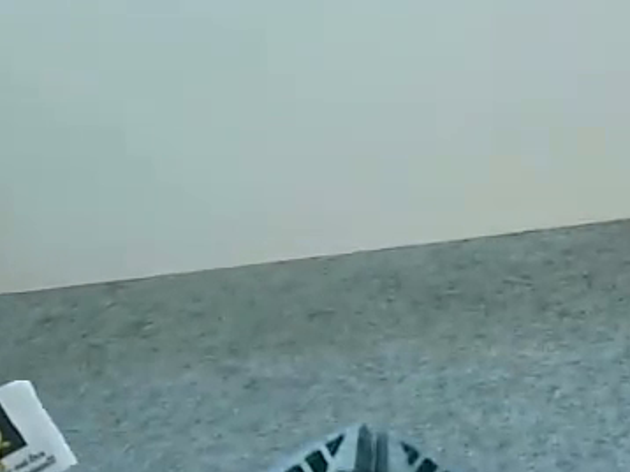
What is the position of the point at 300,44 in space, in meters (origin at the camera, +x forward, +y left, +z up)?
(0.448, 0.007, 0.104)

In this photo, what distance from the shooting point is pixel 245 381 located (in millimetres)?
406

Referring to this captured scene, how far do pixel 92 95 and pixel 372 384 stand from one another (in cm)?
23.6

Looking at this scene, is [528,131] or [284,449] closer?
[284,449]

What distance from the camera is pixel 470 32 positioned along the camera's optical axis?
1.398 feet

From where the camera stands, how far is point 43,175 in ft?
1.653

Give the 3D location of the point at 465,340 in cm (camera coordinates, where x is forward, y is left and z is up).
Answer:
(39.3, -7.5, -5.3)

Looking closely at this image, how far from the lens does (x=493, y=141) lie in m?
0.447

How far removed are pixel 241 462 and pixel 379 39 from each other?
23.4 cm

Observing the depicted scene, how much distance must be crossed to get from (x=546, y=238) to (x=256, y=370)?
0.188 meters

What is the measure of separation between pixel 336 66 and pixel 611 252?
0.186 meters

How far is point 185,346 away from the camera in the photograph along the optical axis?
45.2 cm

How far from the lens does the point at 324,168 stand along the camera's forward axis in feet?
1.549

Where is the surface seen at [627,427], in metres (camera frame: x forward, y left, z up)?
(0.309, -0.128, -0.078)

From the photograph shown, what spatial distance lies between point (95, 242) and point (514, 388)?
0.932ft

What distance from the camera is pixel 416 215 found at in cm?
47.1

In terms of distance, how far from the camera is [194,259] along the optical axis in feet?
1.659

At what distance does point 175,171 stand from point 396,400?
0.681 feet

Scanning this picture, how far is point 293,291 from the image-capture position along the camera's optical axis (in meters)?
0.484

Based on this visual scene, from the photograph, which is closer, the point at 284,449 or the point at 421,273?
the point at 284,449
